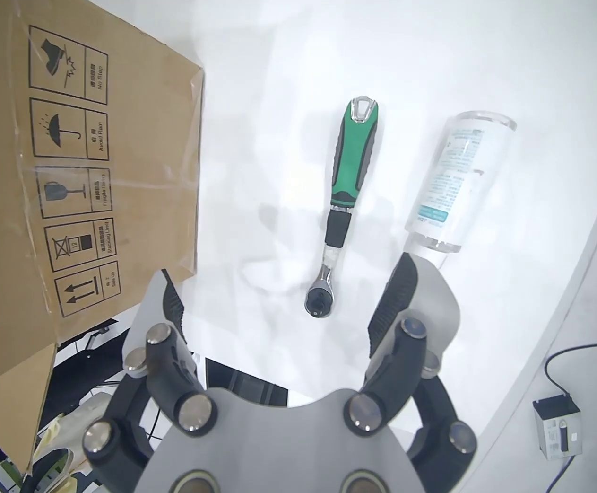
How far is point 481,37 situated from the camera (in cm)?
15.6

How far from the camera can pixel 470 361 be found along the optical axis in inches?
8.79

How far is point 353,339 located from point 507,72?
275 millimetres

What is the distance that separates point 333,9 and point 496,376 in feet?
1.225

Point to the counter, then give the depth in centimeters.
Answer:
(279, 81), 21.3 centimeters

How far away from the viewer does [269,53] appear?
20.8cm

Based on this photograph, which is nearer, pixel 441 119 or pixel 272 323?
pixel 441 119

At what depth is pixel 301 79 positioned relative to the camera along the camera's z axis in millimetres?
206

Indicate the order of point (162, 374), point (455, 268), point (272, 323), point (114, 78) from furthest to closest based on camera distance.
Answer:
point (272, 323) > point (455, 268) > point (114, 78) > point (162, 374)

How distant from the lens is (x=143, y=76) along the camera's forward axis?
0.178m

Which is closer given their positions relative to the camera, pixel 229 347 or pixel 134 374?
pixel 134 374

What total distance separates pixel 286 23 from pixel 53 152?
21.7 centimetres

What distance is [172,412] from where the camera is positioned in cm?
6.0

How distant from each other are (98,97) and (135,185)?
0.239 feet

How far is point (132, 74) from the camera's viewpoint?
169mm

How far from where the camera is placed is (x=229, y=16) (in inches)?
8.25

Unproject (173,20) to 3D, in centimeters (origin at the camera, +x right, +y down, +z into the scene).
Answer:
(-13.8, -25.0, 22.8)

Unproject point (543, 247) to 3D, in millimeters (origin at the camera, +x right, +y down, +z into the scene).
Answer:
(204, 2, 181)
